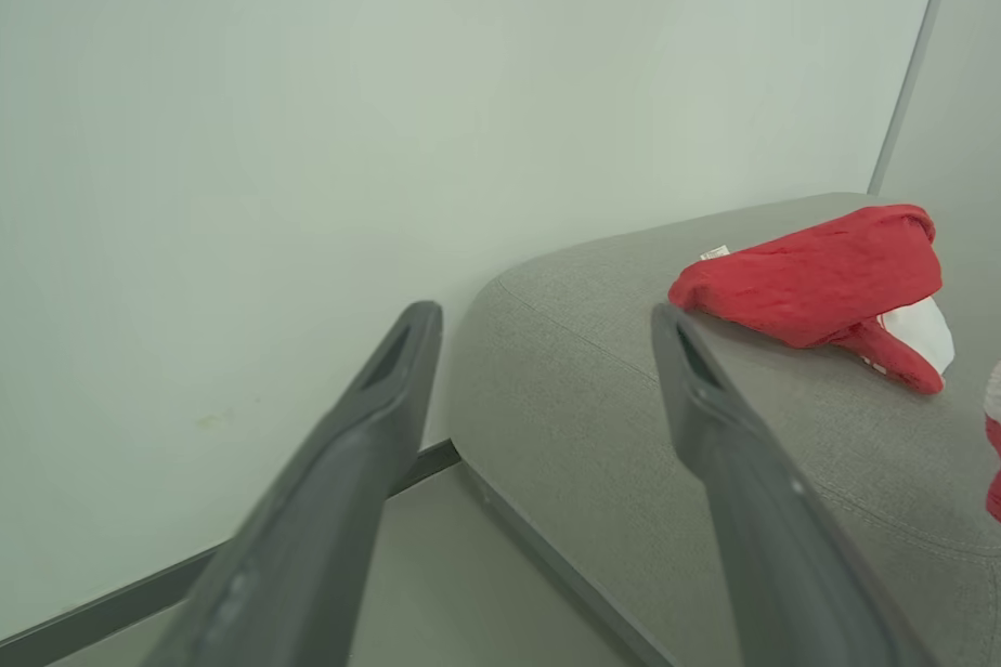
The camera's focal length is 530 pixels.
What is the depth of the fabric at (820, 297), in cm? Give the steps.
Actual size ≈ 11.9 cm
Edges: (803, 347), (850, 213)
Size in the image = sqrt((850 - 803)^2 + (347 - 213)^2) = 142 px
Depth = focal length * actual size / size in the image = 530 * 11.9 / 142 = 44.4 cm
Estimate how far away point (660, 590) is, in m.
0.445
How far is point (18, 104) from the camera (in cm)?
33.6
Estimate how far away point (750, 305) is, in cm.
45.0
